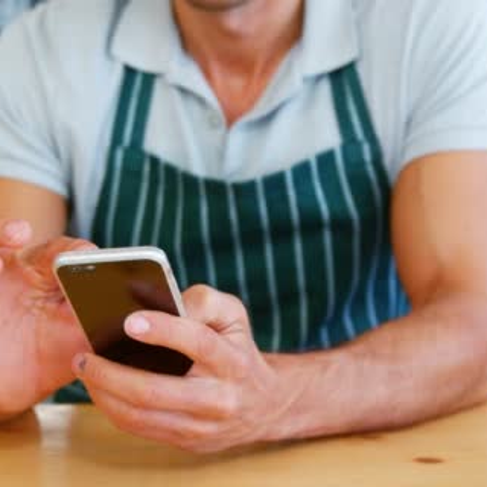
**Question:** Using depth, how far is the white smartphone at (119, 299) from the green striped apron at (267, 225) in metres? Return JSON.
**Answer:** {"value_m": 0.63}

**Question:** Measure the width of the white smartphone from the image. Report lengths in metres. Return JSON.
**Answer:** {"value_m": 0.08}

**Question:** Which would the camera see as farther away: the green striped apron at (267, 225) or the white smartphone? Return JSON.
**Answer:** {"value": "green striped apron"}

